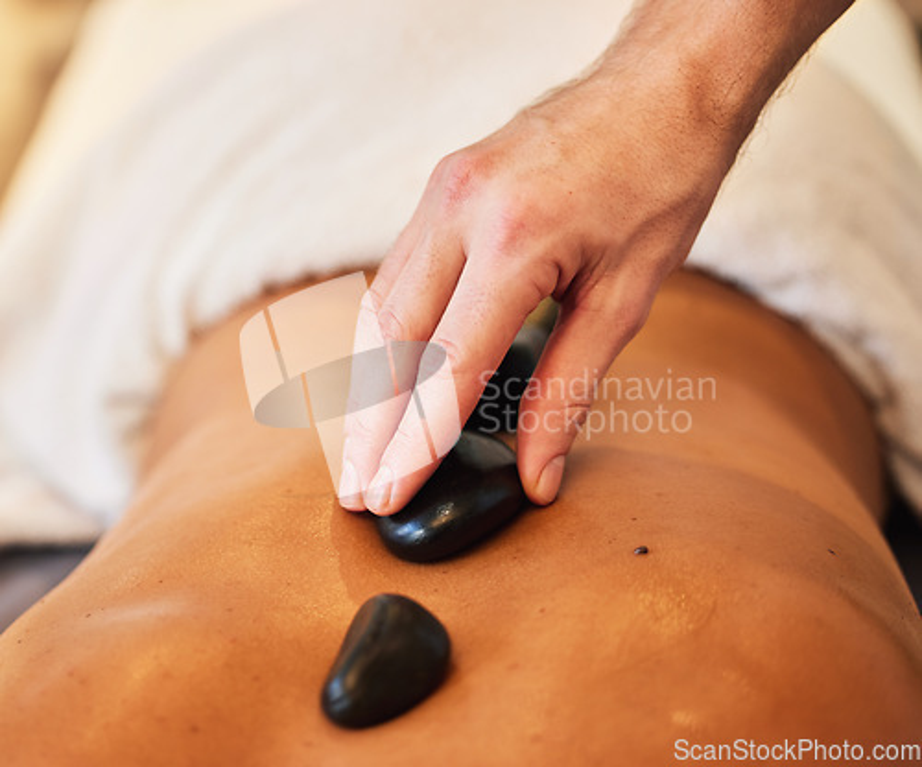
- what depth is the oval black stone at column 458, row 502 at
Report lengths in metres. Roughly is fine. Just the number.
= 0.49
